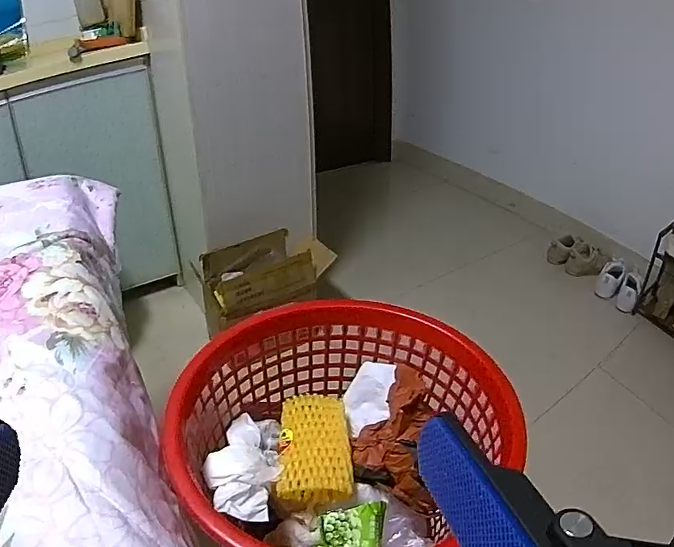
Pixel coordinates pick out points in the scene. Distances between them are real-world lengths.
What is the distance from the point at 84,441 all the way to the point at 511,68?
2.070 m

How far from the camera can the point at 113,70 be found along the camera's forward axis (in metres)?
1.102

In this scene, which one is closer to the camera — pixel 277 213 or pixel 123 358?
pixel 123 358

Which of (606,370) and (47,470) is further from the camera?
(606,370)

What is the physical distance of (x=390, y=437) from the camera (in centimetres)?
30.3

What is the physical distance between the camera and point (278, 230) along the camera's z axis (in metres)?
1.312

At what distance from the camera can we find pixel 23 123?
1019 millimetres

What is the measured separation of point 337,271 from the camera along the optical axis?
1640mm

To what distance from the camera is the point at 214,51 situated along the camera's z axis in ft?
3.245

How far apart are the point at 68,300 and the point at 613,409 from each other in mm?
1282

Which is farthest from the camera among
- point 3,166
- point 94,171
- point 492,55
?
point 492,55

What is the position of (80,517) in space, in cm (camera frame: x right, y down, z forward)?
(-10.7, 10.9, 17.7)

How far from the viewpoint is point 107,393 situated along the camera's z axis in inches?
10.10

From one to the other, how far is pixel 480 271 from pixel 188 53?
1.162 m

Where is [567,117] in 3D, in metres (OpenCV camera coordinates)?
(0.928, -0.594, 1.729)

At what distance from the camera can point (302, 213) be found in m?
1.334

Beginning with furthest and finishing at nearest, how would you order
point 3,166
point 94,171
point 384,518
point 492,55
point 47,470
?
point 492,55, point 94,171, point 3,166, point 384,518, point 47,470

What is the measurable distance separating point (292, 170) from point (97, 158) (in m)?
0.521

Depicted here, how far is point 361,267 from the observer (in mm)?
1656

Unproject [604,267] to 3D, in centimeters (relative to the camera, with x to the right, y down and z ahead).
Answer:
(96.4, -2.8, 158.6)

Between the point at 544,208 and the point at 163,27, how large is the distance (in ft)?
5.276

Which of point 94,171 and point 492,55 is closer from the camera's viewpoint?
point 94,171

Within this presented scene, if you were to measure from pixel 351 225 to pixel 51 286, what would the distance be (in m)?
1.625
